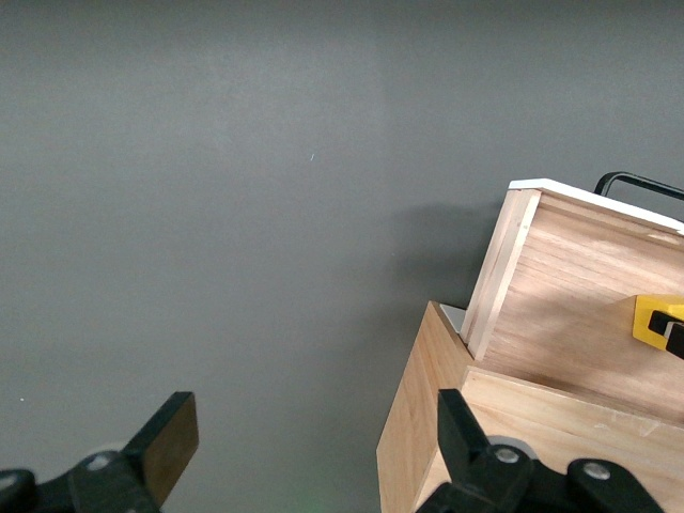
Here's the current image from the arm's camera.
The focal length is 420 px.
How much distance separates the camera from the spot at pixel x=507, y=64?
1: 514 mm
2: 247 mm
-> 1: 514 mm
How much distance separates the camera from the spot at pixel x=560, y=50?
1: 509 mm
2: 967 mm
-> 1: 509 mm
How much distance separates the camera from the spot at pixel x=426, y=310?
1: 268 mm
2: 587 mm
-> 2: 587 mm
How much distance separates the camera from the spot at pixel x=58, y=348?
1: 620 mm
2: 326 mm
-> 1: 620 mm
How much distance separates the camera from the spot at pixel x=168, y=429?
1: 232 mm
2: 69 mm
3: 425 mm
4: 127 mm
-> 4: 127 mm
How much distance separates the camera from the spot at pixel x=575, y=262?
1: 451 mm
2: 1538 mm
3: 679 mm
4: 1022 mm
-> 1: 451 mm
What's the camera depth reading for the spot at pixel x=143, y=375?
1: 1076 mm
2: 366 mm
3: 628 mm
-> 3: 628 mm
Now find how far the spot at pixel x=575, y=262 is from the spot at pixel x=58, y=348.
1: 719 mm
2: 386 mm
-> 1: 719 mm
